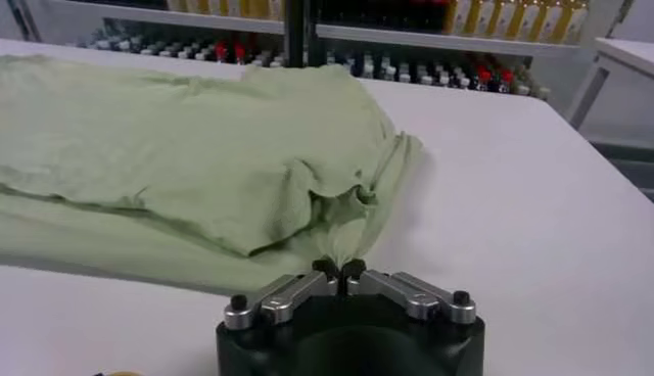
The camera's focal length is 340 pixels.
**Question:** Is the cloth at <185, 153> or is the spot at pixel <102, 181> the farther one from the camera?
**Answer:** The cloth at <185, 153>.

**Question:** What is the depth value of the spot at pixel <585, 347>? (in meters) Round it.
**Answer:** About 0.20 meters.

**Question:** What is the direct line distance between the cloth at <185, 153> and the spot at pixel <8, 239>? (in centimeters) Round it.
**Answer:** About 15 centimeters.

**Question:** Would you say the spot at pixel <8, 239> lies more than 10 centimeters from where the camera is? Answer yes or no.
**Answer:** Yes.

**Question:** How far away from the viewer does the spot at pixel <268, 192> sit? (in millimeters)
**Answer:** About 283 millimeters.

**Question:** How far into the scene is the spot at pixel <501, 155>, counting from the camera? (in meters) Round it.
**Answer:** About 0.38 meters.

